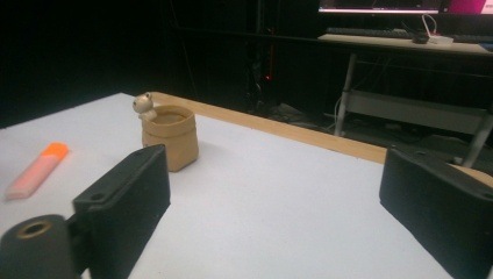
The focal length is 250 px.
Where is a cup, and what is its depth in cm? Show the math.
Location: (170, 136)
Endpoints: (142, 138), (197, 138)
Span in the image = 197 − 142 = 55 px
True span ≈ 7.7 cm
Depth = focal length × true span / span in the image = 250 × 7.7 / 55 = 35.0 cm
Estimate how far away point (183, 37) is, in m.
1.44
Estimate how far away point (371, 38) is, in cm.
123.8
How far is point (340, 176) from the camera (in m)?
0.37
